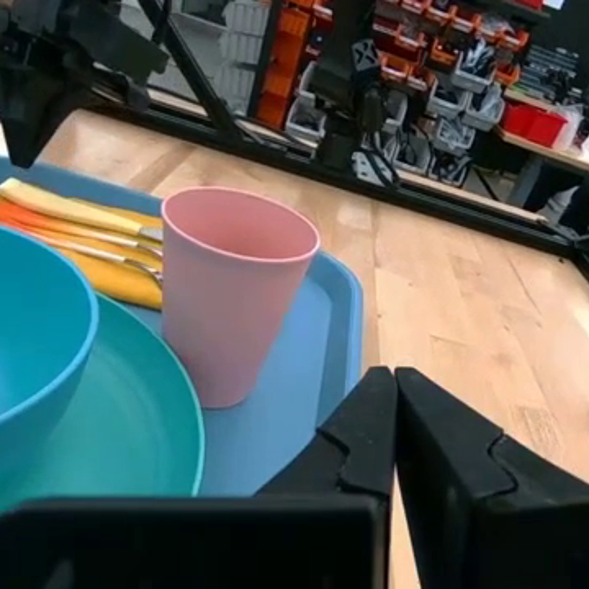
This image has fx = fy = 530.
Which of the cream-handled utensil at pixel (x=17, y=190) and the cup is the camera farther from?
cream-handled utensil

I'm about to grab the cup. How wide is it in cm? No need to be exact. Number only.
7

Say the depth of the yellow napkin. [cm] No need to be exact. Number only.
35

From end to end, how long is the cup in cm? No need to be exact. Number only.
12

